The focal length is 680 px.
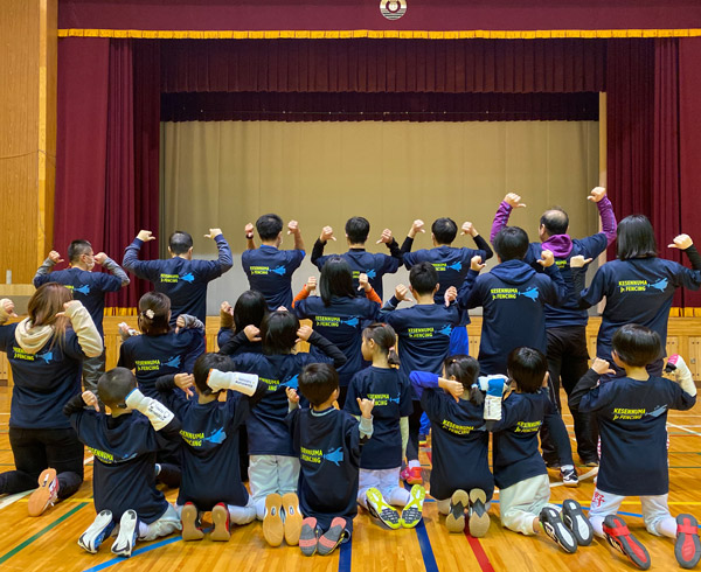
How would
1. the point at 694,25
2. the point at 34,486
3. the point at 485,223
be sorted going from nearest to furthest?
the point at 34,486 → the point at 694,25 → the point at 485,223

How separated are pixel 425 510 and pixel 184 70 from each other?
8.54 m

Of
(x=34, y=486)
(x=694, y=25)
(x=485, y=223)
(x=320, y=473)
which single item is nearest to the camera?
(x=320, y=473)

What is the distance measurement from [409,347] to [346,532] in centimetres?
145

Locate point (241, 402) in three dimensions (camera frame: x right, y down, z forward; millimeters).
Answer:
(-590, 628, 3676)

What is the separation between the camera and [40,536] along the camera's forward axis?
3.69 metres

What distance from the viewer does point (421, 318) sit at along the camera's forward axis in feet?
14.8

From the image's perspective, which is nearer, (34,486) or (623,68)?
(34,486)

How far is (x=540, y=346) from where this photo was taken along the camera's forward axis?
4.32m

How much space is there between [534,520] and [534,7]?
797cm

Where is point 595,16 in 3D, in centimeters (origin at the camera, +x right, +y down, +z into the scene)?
(341, -375, 948)

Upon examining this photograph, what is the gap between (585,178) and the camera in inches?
466

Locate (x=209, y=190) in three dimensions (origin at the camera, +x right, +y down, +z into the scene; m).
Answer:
(-2.50, -1.69, 12.09)

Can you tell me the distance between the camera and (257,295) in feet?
14.0

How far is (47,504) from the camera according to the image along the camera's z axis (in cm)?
406

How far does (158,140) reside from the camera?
35.2 feet

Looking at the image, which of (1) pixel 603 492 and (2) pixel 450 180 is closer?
(1) pixel 603 492

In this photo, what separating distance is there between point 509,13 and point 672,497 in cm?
728

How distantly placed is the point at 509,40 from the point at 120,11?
5682 mm

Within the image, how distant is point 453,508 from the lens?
12.2 feet

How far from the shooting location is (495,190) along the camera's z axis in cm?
1193

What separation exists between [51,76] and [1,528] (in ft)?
25.2

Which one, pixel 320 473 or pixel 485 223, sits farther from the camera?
pixel 485 223
